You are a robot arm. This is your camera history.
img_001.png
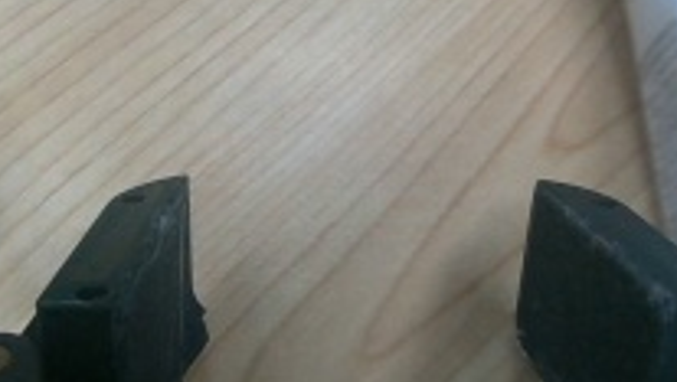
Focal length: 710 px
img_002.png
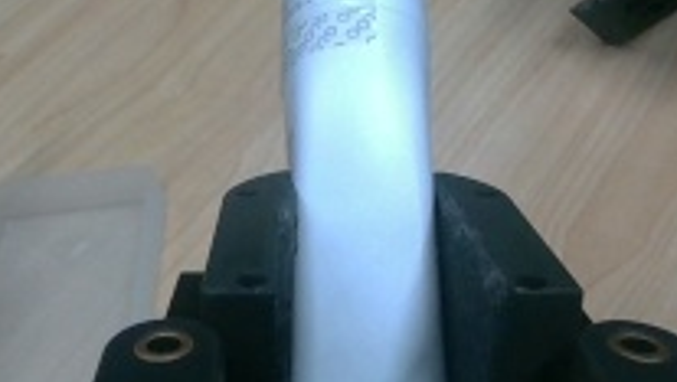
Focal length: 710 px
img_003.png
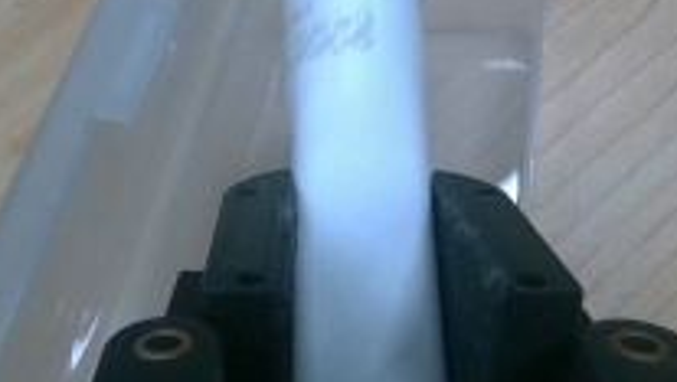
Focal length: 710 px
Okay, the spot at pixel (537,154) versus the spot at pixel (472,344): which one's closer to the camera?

the spot at pixel (472,344)

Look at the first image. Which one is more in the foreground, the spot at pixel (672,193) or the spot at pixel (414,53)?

the spot at pixel (672,193)

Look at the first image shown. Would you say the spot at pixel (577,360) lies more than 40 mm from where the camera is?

yes

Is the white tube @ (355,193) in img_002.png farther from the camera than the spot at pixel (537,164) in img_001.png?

no

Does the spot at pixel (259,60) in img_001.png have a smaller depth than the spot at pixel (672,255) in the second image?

yes

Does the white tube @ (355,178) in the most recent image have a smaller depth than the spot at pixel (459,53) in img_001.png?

yes

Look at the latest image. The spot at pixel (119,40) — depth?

81 mm

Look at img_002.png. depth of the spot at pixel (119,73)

319 mm

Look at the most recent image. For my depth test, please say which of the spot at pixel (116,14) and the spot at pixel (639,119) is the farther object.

the spot at pixel (639,119)

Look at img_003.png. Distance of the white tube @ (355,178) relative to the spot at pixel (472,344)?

29 mm

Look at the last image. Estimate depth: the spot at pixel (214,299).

76 mm

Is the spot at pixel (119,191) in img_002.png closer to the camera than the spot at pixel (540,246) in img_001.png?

no

